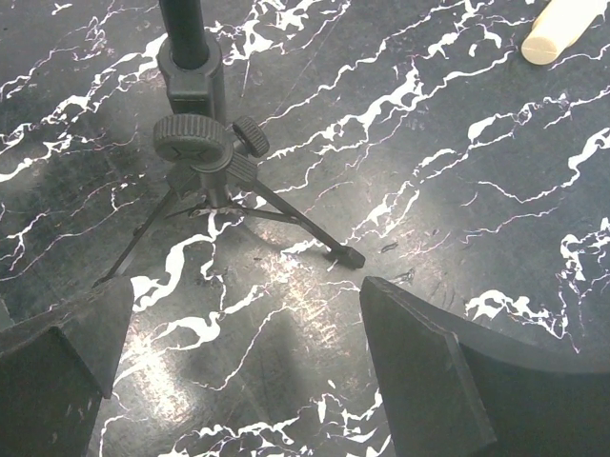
> A vertical partition drawn in the image halfway between the beige toy microphone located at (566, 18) and the black knob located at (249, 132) splits the picture in two. Which part holds the beige toy microphone: right or left? Answer in JSON.
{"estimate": "right"}
> In image coordinates where y increases downward, which object has the bigger y value: the black knob or the beige toy microphone? Answer in JSON.
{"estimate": "the black knob"}
> If you spun the picture half a turn, which of the beige toy microphone or the black knob would sit lower in the frame? Answer in JSON.
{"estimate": "the beige toy microphone"}
> If I drag the beige toy microphone straight toward the black knob, which way does it move in the image, right or left? Answer in JSON.
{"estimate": "left"}
> Which of the black knob or the beige toy microphone could the wrist camera touch with a shorter straight move? Answer in JSON.
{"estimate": "the black knob"}
> Subtracting the camera distance of the beige toy microphone from that of the black knob, is the result positive or negative? Answer in JSON.
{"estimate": "negative"}
